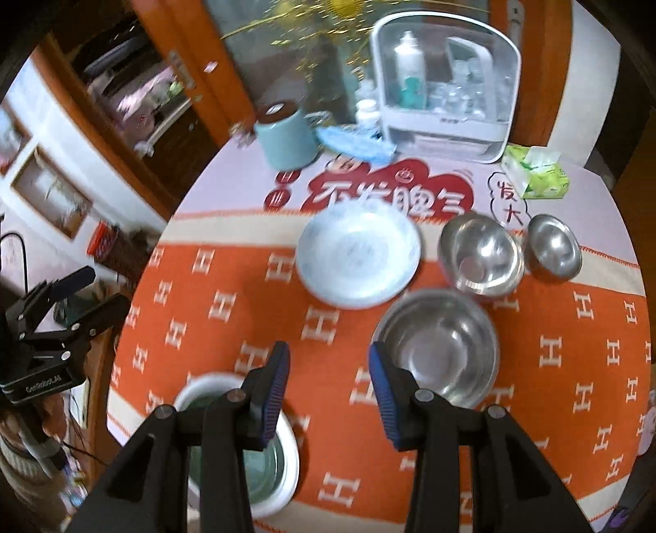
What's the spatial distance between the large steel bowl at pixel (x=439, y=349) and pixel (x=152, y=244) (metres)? Approx. 1.626 metres
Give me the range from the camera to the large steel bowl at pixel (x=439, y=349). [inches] Approx. 11.5 inches
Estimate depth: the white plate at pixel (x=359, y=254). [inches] Approx. 14.5 inches
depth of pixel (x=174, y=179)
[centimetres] Approx. 117.3 centimetres
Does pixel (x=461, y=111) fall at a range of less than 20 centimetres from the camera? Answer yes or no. No
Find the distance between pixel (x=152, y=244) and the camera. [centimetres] Approx. 127.8 centimetres
